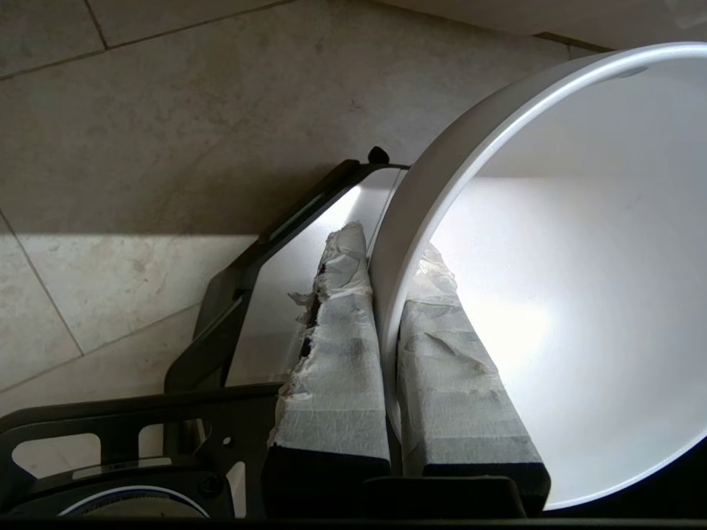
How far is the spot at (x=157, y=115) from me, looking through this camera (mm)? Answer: 589 millimetres
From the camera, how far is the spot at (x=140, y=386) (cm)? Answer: 64.5 centimetres
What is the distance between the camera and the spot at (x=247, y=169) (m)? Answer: 0.651 metres
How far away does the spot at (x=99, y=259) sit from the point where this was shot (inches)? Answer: 23.3 inches
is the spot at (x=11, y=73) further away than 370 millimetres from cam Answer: yes
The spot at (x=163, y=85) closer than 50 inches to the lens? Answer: yes
